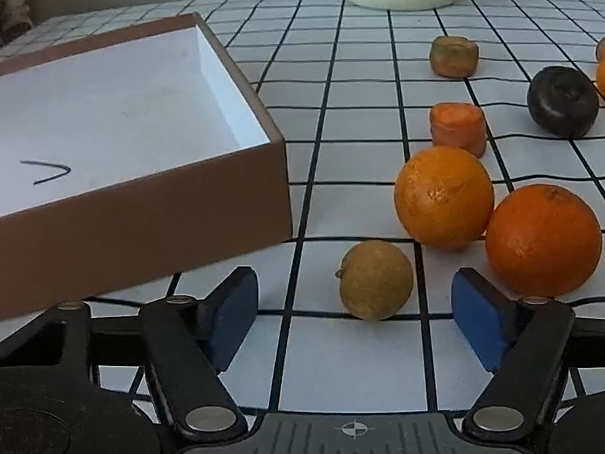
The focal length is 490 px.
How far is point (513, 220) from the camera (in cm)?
15.7
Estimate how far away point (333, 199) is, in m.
0.22
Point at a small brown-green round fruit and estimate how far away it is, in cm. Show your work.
Position in the image: (375, 273)
Opposite edges: (368, 240), (382, 318)
Size in the image = √((382 - 368)² + (318 - 240)²) = 79 px
Physical size ≈ 2.6 cm
Distance from the camera = focal length × physical size / size in the image = 490 × 2.6 / 79 = 16.1 cm
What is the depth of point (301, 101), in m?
0.31
